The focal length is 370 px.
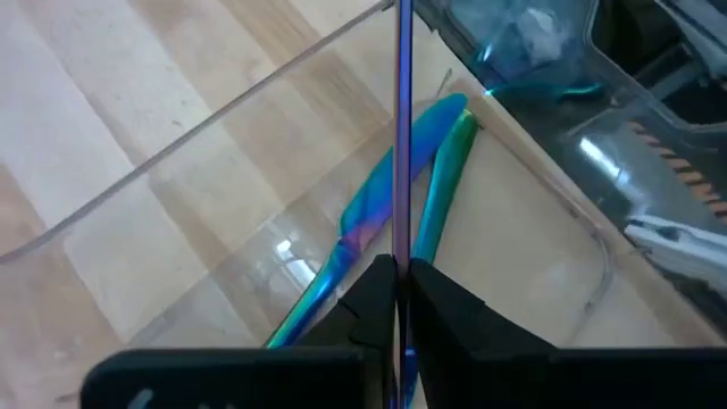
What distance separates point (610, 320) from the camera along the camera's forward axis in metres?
0.216

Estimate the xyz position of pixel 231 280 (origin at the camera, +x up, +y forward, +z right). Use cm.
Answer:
(-4.2, 21.4, -7.9)

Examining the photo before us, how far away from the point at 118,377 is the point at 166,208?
0.216 meters

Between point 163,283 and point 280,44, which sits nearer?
point 163,283

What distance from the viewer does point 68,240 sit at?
8.25 inches

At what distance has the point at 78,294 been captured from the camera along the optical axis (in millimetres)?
200

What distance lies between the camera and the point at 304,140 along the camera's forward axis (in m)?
0.244

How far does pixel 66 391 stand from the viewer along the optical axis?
0.182m

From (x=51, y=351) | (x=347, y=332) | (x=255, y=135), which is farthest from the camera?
(x=255, y=135)

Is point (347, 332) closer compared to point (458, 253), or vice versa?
point (347, 332)

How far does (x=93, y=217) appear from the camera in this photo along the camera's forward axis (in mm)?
217

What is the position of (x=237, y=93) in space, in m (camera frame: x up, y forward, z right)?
(0.078, 0.249, -0.088)

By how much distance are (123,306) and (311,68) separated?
190 mm

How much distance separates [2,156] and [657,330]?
40.3 cm

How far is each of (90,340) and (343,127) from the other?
18.8 centimetres

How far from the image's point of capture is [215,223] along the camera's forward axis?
8.90 inches

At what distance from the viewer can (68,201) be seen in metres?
0.218

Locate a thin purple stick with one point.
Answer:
(402, 135)
